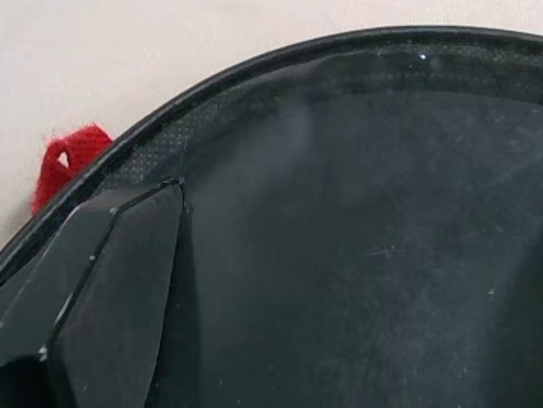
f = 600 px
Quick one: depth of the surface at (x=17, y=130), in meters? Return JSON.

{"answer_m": 0.136}

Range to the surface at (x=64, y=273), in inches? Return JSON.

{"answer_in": 2.7}

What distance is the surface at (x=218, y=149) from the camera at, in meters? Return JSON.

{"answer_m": 0.114}

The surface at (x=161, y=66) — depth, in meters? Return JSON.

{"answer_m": 0.143}

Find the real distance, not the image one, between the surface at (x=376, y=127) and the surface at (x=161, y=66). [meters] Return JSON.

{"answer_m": 0.057}

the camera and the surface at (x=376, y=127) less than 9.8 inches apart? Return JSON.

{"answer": true}

